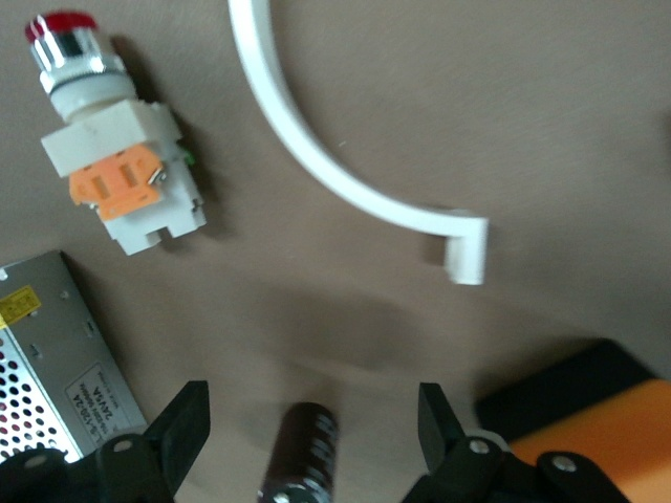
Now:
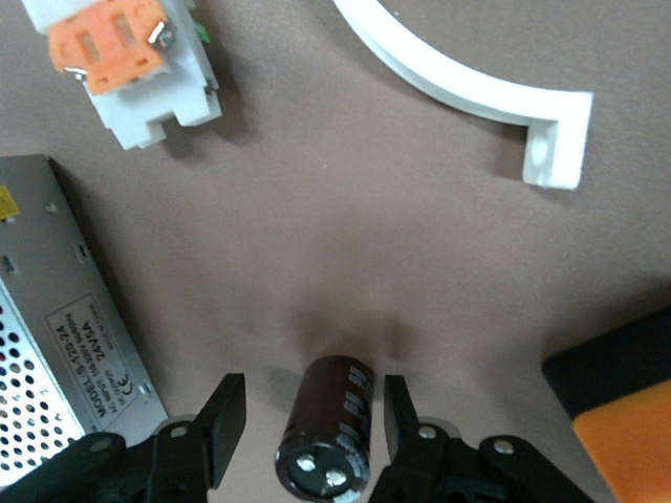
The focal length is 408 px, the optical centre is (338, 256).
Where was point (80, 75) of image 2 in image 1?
[93, 206]
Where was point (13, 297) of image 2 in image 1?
[39, 377]
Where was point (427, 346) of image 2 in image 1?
[380, 394]
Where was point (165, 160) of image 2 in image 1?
[159, 254]
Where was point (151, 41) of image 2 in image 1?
[150, 183]
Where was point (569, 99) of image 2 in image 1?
[469, 222]
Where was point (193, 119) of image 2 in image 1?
[183, 233]
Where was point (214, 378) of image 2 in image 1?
hidden
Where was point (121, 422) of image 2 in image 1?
hidden
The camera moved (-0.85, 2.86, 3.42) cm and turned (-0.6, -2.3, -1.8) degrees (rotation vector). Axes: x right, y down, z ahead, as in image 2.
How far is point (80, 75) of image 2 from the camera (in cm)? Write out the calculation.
Match in image 1: (93, 206)
Lens distortion: small
With the camera's turn undone = (93, 206) rotated by (0.6, 2.3, 1.8) degrees = (116, 196)
Shift in y = 196 - 75 = 121 px
Pixels from centre = 196 - 256 = -60 px
Depth = (focal length * move down - pixels from centre * move ahead) / shift = (408 * 2.86 - (-60) * 3.42) / 121 = (1166.88 - (-205.2)) / 121 = 1372.08 / 121 = 11.3 cm
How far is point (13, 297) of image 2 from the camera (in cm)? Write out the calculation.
Match in image 1: (39, 377)
Lens distortion: small
With the camera's turn undone = (39, 377) rotated by (0.6, 2.3, 1.8) degrees = (61, 360)
Shift in y = 360 - 297 = 63 px
Pixels from centre = 360 - 256 = 104 px
Depth = (focal length * move down - pixels from centre * move ahead) / shift = (408 * 2.86 - 104 * 3.42) / 63 = (1166.88 - 355.68) / 63 = 811.2 / 63 = 12.9 cm
